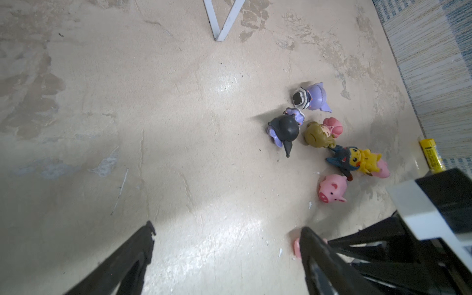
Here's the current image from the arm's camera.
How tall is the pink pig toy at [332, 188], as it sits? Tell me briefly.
It stands 2.6 centimetres high.
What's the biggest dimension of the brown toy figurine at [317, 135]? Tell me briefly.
4.9 centimetres or so.
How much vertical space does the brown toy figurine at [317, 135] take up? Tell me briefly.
I'd say 3.4 centimetres.
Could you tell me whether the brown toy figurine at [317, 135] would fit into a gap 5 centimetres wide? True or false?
True.
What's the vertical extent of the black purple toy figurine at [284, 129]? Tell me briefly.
I'd say 3.2 centimetres.
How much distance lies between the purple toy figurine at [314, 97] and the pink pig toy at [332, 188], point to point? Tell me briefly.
About 13.2 centimetres, straight-line.
